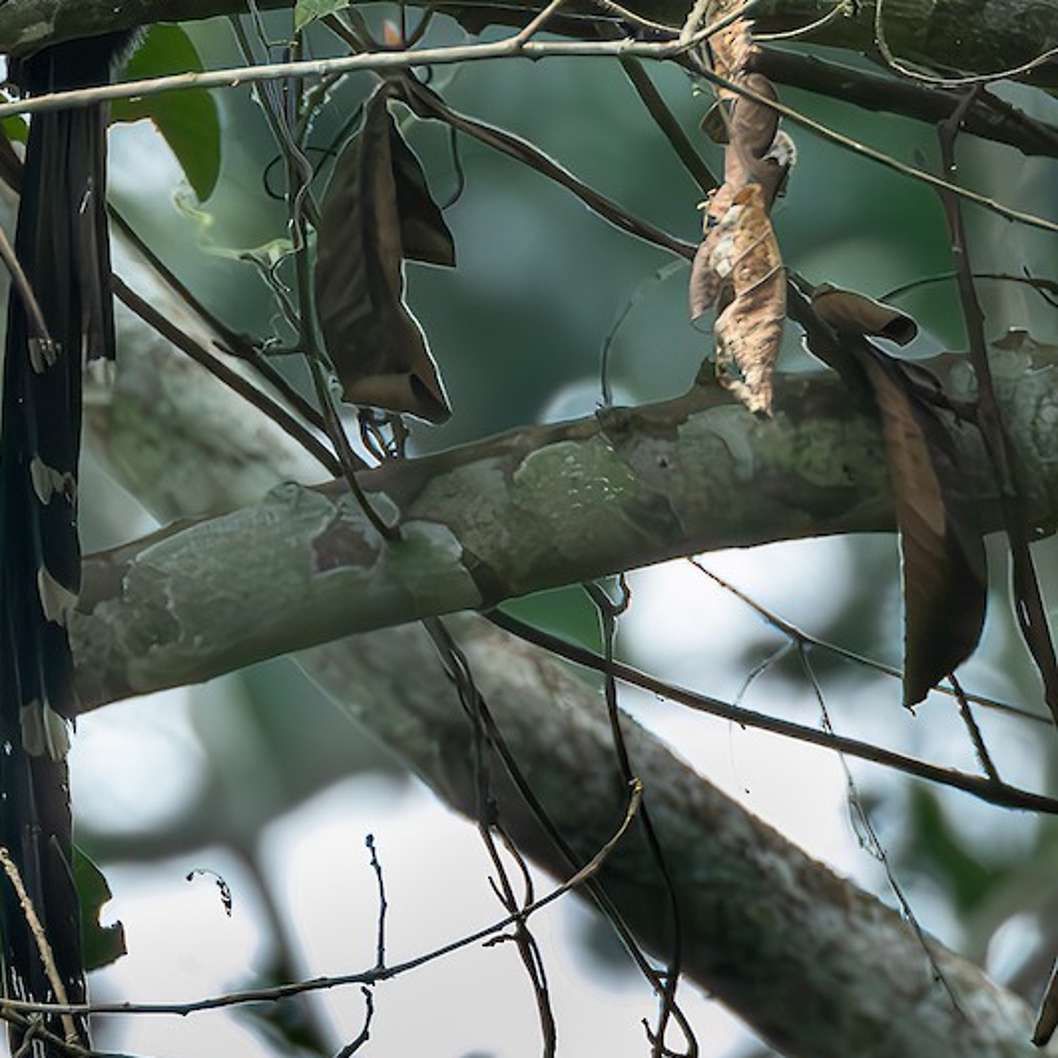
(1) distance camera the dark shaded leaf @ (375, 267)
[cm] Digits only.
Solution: 126
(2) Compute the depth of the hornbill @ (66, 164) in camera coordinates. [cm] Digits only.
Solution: 137
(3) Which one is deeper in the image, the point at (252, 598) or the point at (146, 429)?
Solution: point at (146, 429)
